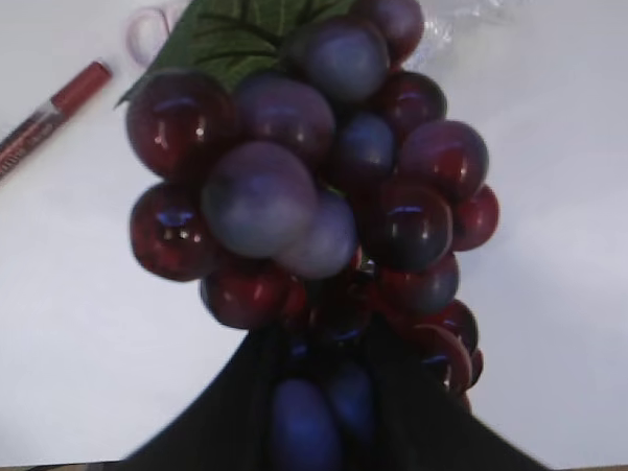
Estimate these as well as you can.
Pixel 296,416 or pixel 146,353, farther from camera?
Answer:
pixel 146,353
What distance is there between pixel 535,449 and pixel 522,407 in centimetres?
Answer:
3.0
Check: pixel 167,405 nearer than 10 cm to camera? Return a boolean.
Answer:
False
